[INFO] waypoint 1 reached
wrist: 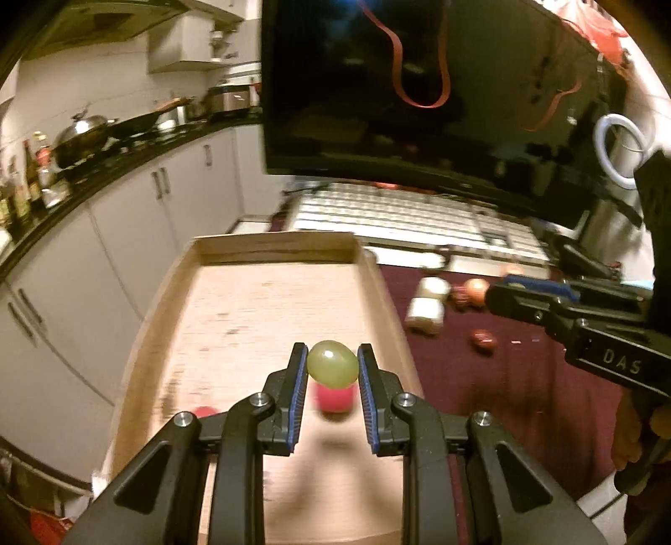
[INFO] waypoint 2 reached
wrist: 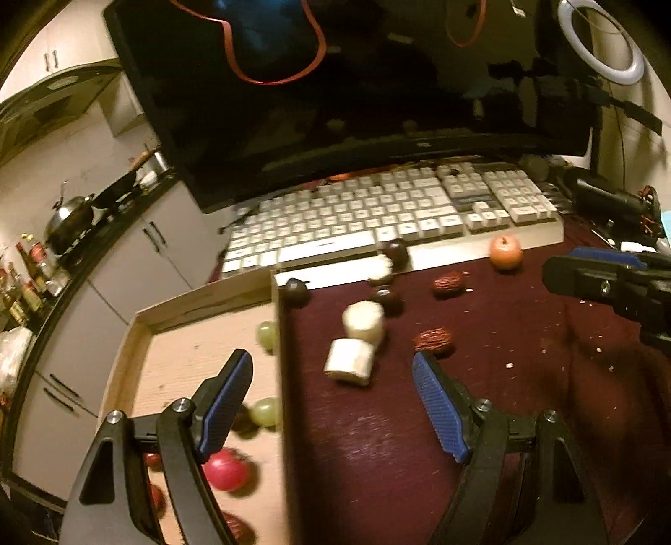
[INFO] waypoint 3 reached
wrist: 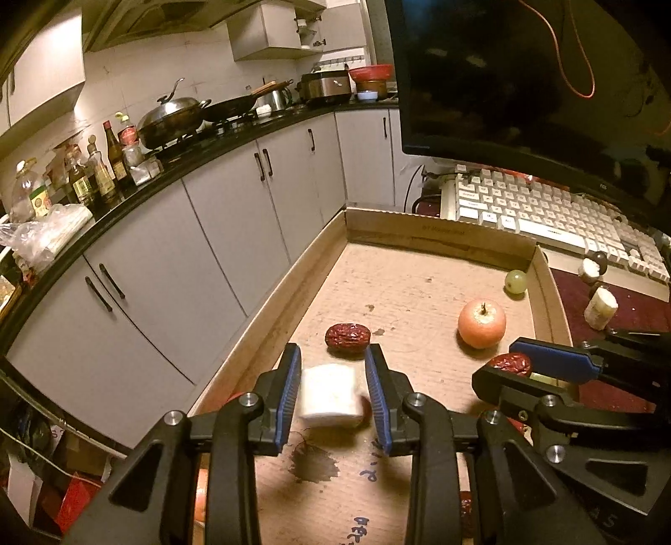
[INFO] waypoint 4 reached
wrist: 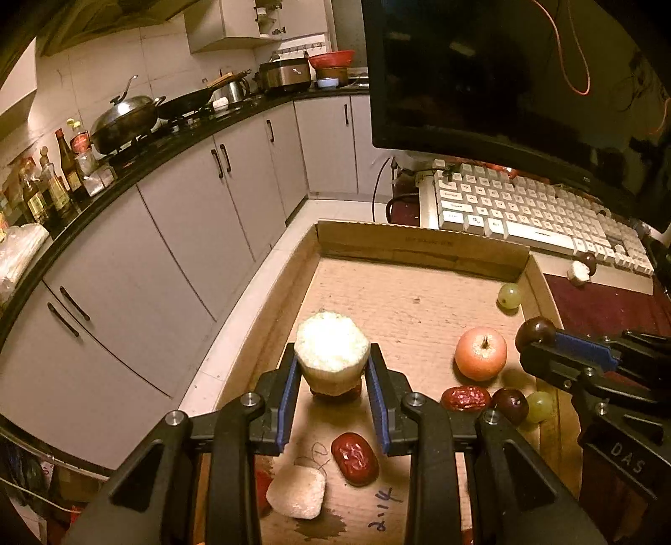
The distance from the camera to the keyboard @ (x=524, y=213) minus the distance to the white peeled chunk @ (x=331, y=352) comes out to 136 mm.
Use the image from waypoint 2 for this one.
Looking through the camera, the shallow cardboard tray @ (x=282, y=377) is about 169 mm away.
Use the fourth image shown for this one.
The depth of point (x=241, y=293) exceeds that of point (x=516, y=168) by 879 mm.
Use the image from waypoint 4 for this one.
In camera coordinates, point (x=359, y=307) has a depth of 198 mm.
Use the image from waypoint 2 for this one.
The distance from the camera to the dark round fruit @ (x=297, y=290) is 248 mm.
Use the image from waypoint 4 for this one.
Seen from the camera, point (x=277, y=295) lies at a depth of 174 mm.
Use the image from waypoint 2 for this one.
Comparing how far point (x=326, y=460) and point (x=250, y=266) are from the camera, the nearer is point (x=326, y=460).
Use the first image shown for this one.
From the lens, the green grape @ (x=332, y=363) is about 105 mm away.
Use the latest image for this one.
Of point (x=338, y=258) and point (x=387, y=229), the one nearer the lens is point (x=387, y=229).
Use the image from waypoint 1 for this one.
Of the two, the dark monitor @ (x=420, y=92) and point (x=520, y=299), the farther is the dark monitor @ (x=420, y=92).
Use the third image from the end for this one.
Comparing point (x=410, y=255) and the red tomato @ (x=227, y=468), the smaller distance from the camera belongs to the red tomato @ (x=227, y=468).
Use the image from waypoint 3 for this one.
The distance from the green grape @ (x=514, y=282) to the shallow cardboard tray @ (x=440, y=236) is 83 mm.
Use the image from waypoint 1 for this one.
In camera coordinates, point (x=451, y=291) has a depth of 274 mm.
